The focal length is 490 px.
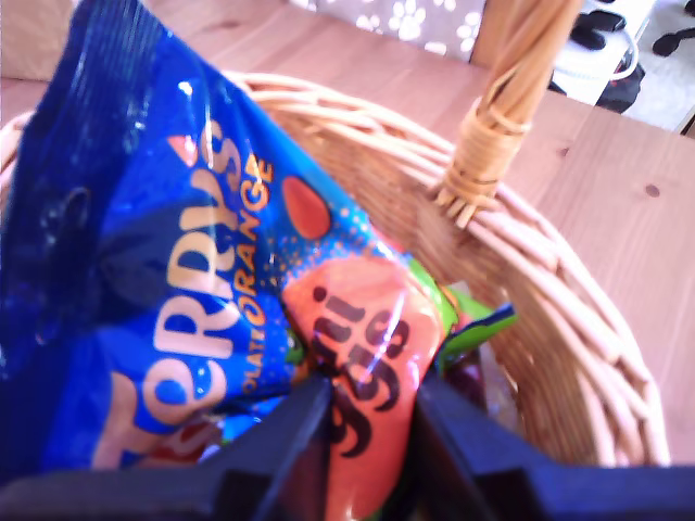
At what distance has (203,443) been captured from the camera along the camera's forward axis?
0.10 m

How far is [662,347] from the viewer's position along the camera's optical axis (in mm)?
250

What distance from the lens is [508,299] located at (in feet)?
0.47

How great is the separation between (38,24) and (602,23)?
120.6 centimetres

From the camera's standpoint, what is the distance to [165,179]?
10.7cm

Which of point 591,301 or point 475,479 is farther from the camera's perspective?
point 591,301

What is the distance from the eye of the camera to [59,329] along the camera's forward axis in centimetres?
10.0

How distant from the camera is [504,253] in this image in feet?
0.45

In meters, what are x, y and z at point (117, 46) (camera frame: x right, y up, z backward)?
(-0.052, 0.048, -0.107)

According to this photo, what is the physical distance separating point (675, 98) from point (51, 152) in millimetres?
2050

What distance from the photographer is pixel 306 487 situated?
0.09 meters

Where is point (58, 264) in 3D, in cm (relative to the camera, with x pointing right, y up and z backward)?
(-6.0, 0.0, -10.1)

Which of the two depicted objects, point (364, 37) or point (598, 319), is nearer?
point (598, 319)

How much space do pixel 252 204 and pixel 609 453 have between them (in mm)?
93

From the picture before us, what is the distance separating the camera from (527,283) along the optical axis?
0.13 metres

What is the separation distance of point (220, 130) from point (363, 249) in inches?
1.69

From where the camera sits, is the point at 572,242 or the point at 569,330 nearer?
the point at 569,330

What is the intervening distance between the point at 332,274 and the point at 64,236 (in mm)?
56

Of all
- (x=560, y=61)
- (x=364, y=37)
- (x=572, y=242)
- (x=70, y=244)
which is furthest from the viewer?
(x=560, y=61)

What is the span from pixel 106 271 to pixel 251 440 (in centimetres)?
4.8

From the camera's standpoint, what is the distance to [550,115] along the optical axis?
1.209ft

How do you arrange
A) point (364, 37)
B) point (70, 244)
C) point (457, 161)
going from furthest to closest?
point (364, 37) → point (457, 161) → point (70, 244)

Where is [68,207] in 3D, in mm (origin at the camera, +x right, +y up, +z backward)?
(-59, 12, -101)
